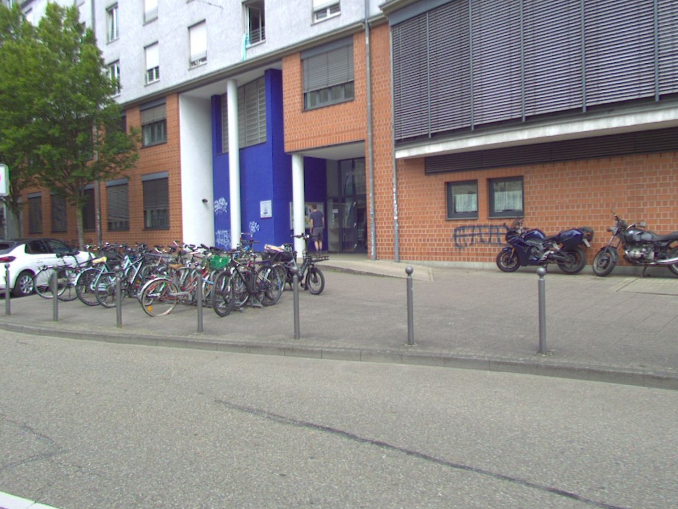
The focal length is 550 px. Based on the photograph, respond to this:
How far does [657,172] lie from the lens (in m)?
11.6

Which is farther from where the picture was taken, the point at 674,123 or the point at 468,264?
the point at 468,264

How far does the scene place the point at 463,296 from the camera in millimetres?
9991

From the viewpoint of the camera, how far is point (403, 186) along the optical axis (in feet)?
52.1

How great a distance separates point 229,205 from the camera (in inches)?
901

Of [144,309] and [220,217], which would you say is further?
[220,217]

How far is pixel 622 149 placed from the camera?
11967mm

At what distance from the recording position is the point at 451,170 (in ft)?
48.7

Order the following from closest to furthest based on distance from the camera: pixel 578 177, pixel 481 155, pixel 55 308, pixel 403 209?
pixel 55 308 < pixel 578 177 < pixel 481 155 < pixel 403 209

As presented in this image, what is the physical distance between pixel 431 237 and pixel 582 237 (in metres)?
4.40

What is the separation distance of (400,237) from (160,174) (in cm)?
1332

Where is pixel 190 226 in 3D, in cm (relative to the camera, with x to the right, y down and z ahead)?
(-655, -121, 2412)

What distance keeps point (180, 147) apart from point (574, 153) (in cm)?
1670

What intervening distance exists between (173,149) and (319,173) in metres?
6.94

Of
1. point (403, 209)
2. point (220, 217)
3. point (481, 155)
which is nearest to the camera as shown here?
point (481, 155)

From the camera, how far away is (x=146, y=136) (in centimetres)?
2596

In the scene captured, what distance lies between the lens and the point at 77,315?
31.9 feet

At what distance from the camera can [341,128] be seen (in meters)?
17.3

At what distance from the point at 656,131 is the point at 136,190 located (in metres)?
21.9

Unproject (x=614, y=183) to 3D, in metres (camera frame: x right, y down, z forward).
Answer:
(6.13, -1.54, 12.14)

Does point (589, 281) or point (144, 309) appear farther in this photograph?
point (589, 281)

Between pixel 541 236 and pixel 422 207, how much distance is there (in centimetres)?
378

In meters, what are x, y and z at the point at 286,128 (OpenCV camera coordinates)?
(-1.84, -4.25, 18.93)
